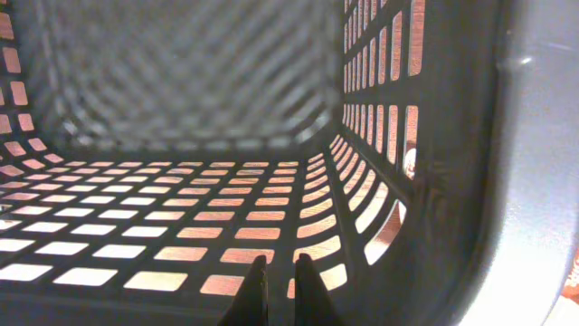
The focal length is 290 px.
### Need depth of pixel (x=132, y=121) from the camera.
34.3 cm

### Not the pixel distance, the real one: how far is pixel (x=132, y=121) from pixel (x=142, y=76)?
5.4 cm

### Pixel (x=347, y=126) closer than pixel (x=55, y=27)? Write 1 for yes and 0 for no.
1

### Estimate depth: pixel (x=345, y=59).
28.4 cm

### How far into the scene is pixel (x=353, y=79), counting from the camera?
24.9 cm

